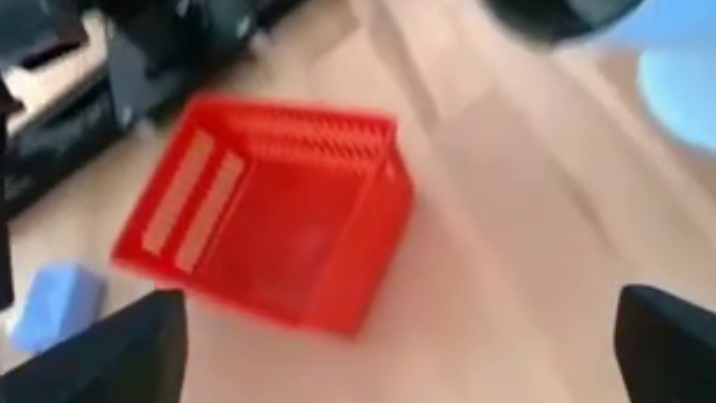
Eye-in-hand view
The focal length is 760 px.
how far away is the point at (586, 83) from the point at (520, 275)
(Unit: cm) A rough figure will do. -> Best guess: 11 cm.
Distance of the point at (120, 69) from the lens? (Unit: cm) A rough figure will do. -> Maybe 57 cm.
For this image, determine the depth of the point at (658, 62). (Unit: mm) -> Estimated at 361 mm.
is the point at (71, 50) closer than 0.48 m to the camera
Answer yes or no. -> yes
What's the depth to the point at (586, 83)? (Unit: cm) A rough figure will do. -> About 39 cm from the camera.
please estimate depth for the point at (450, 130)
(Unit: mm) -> That's 419 mm.
